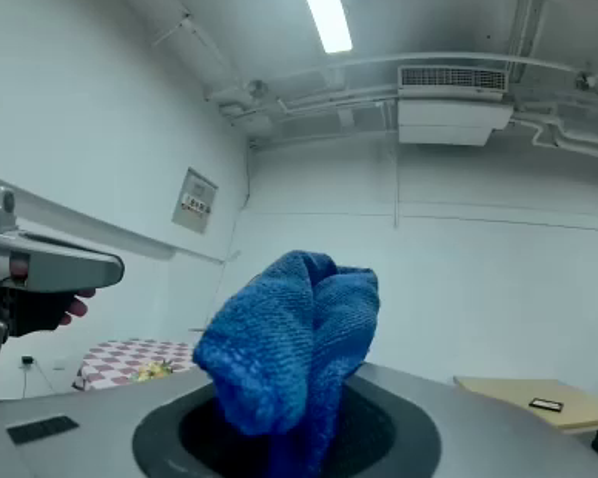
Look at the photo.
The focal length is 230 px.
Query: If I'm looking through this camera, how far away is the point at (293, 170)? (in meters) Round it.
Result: 2.7 m
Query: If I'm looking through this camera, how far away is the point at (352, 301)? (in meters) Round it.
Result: 0.1 m
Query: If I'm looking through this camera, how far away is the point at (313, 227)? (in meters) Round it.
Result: 2.4 m
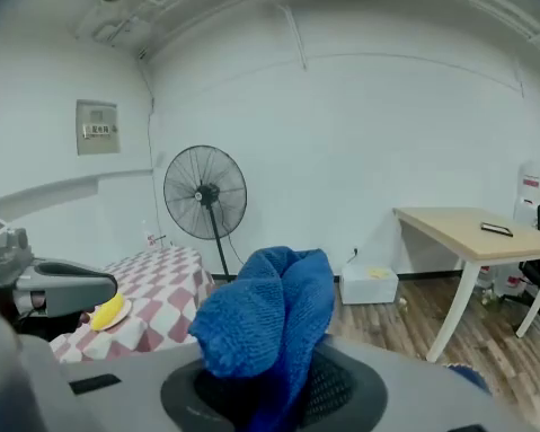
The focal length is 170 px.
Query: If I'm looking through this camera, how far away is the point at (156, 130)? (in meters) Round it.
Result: 1.8 m
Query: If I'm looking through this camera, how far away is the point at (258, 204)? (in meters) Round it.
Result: 1.7 m
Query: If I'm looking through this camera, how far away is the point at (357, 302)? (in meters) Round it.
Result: 1.2 m
